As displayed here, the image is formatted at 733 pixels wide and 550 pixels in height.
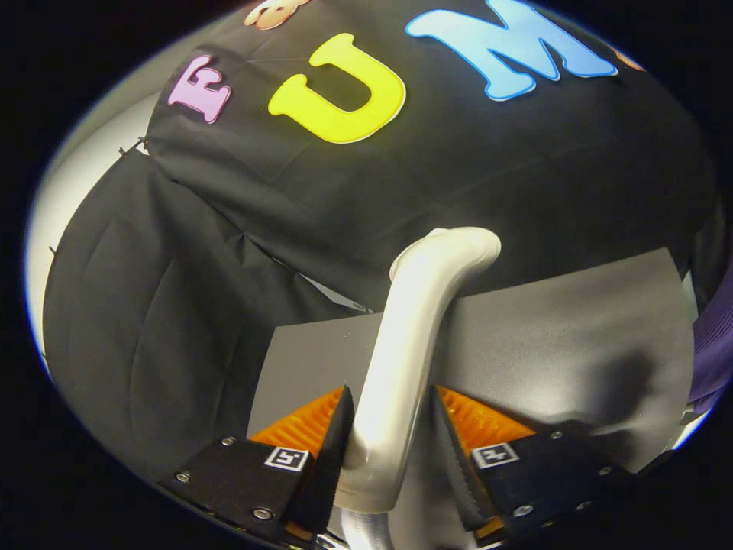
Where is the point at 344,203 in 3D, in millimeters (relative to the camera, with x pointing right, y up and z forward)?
(-62, 226, 666)

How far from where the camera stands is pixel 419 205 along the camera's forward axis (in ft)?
1.989

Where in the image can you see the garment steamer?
[418, 305]

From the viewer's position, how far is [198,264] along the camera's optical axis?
0.754 meters

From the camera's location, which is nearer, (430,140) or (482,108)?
(482,108)

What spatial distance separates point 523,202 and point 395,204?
0.321 meters

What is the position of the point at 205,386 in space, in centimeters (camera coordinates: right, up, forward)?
(-55.8, -42.1, 63.9)

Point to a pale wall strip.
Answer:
(67, 191)

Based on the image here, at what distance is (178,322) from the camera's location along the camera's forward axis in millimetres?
658

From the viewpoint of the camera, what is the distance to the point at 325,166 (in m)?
0.588

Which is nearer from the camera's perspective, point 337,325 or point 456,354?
point 456,354

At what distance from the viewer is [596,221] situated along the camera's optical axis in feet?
1.268

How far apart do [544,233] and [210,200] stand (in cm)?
106.5

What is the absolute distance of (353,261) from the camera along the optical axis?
81.4 cm

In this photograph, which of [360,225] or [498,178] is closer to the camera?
[498,178]

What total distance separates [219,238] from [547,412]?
3.238 ft

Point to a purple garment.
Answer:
(724, 336)

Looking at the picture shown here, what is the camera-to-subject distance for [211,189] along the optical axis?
0.723 metres

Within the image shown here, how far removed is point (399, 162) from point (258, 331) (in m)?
0.775

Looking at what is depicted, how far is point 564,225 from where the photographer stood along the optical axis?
0.441m
